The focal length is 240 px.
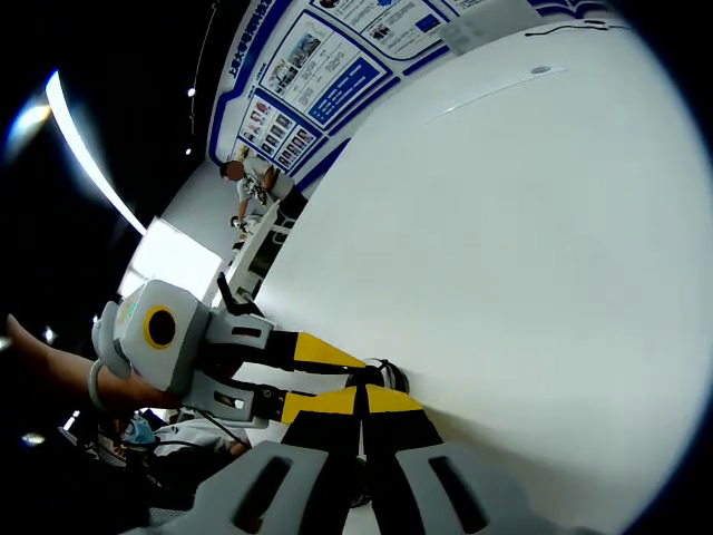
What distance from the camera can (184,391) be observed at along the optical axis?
12.3cm

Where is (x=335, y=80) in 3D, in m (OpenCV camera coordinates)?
(-0.243, -1.888, 1.704)

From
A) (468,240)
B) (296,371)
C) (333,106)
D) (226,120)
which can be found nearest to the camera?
(468,240)

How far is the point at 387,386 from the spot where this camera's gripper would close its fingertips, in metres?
0.013

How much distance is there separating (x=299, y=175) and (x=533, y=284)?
3.622m

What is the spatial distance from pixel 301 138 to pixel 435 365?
311.5cm

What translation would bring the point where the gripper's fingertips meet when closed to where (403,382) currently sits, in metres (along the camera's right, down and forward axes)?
(0.023, 0.006, 0.011)

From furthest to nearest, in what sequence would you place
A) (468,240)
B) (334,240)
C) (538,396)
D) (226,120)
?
(226,120) > (334,240) > (468,240) > (538,396)

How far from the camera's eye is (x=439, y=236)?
7.48 inches

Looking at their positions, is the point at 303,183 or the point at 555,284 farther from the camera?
the point at 303,183

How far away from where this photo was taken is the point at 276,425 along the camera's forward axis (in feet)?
0.720

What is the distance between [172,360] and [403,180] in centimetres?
31.7

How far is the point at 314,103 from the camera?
2016 millimetres

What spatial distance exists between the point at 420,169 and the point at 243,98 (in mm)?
3161

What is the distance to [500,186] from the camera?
0.524 ft

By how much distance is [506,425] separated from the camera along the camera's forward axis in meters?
0.081

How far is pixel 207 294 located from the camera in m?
3.480

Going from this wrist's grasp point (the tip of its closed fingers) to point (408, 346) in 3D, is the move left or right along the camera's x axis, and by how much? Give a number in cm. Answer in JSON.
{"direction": "right", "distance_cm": 2.9}

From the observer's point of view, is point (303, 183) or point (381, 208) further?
point (303, 183)

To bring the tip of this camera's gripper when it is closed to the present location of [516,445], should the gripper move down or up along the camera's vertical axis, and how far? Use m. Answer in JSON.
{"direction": "down", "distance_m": 0.018}

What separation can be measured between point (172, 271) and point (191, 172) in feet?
6.098

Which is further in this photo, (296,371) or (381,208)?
(381,208)

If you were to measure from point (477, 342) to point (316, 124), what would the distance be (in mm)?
2864

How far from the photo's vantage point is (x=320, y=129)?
2361mm

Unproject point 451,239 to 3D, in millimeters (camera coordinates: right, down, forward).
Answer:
(73, -29, 177)

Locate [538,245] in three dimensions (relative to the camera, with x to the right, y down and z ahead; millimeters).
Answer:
(109, -18, 114)

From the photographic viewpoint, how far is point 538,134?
14.4cm
